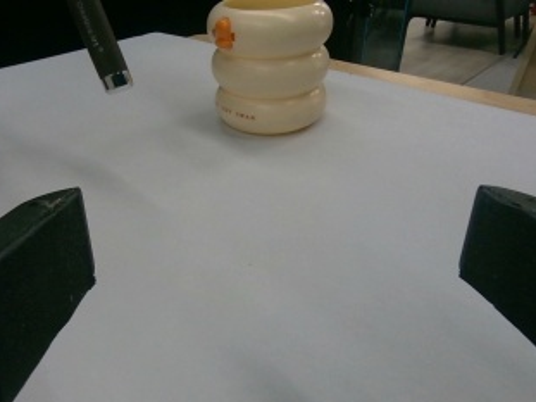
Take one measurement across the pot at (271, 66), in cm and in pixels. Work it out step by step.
Actual size ≈ 9.6 cm
Edge pixels: (212, 67), (328, 67)
Apparent size = 328 - 212 = 116 px
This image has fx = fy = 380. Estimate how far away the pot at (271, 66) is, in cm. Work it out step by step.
Distance = focal length · actual size / apparent size = 380 · 9.6 / 116 = 31.4 cm
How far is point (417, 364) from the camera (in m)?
0.157
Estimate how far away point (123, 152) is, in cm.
31.8
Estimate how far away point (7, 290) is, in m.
0.061
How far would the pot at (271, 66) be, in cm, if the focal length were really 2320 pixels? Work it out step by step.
Distance = focal length · actual size / apparent size = 2320 · 9.6 / 116 = 192.0 cm
